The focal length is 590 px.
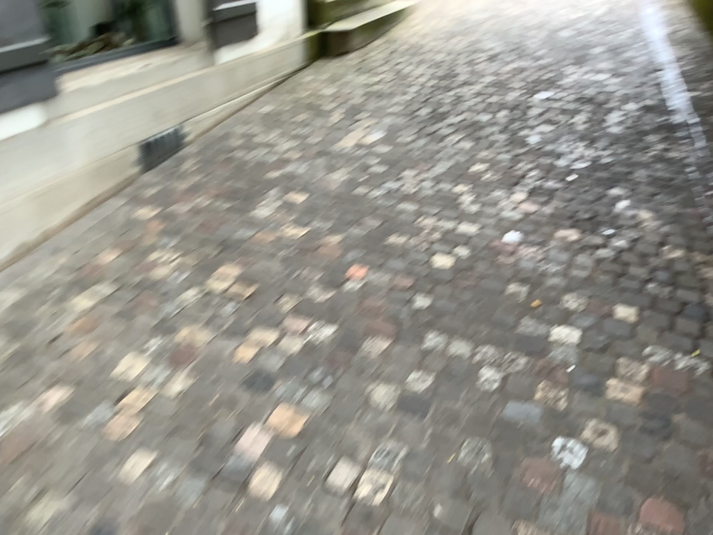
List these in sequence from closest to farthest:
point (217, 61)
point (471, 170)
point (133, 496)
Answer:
1. point (133, 496)
2. point (471, 170)
3. point (217, 61)

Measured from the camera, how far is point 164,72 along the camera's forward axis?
3.26 meters

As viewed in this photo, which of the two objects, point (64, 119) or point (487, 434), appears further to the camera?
point (64, 119)

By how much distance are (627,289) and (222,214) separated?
5.80ft

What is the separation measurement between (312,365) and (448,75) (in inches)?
136

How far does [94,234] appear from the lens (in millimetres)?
2666

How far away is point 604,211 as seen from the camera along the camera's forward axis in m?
2.80

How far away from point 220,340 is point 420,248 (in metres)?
0.95

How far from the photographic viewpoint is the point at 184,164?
10.8 feet

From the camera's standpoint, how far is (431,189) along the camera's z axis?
9.74ft

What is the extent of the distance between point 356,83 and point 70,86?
2389 millimetres

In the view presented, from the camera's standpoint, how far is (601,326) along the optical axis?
2.09 metres

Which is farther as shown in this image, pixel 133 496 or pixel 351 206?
pixel 351 206

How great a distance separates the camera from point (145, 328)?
2090mm

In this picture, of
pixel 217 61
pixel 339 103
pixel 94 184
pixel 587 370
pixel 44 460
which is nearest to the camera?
pixel 44 460

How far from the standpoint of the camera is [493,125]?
370 centimetres

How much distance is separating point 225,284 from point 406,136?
1.73 m

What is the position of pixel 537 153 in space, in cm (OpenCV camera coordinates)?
(107, -65, 336)

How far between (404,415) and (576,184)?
1847mm

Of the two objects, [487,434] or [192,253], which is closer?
[487,434]

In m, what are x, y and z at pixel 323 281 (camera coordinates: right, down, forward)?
(-0.11, 0.05, 2.32)

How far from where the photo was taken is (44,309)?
87.1 inches

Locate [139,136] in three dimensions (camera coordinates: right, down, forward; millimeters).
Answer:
(-1108, -689, 3096)
